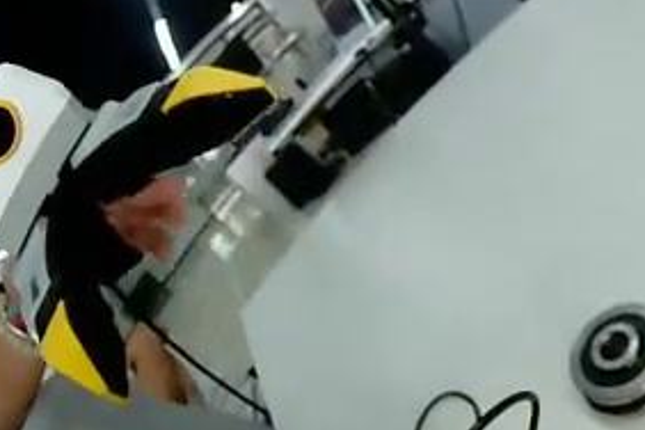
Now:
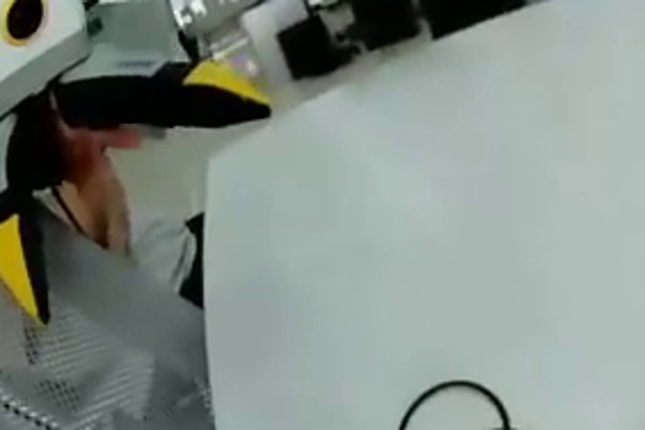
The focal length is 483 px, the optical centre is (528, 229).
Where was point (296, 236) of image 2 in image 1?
[320, 340]
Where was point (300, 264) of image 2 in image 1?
[328, 358]
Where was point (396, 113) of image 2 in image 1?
[367, 214]
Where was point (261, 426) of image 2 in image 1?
out of view
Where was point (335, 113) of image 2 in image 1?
[323, 233]
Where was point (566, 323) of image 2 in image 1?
[504, 323]
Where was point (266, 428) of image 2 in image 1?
out of view
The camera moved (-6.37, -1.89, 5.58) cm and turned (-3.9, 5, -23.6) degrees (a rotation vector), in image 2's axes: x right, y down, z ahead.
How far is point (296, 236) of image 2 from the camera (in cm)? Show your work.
In image 1: (320, 340)
Lens distortion: too large to triangulate
Estimated depth ≈ 28.3 cm
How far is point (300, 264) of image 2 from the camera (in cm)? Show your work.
In image 1: (328, 358)
Lens distortion: too large to triangulate
Estimated depth ≈ 25.8 cm
